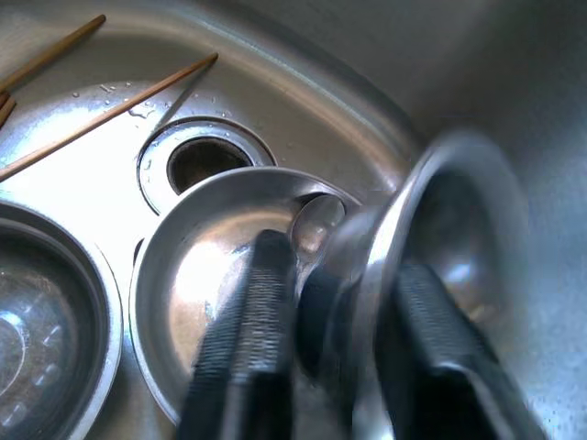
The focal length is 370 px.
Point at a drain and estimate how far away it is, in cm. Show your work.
Location: (190, 150)
Edge pixels: (138, 179), (250, 132)
Apparent size = √((250 − 138)² + (179 − 132)²) = 121 px
Physical size ≈ 9.7 cm
Distance from the camera = focal length × physical size / apparent size = 370 × 9.7 / 121 = 29.7 cm
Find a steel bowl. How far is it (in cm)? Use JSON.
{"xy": [190, 263], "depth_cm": 24.1}
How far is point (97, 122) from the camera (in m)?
0.274
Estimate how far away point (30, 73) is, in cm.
27.4
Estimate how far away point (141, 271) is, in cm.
20.4
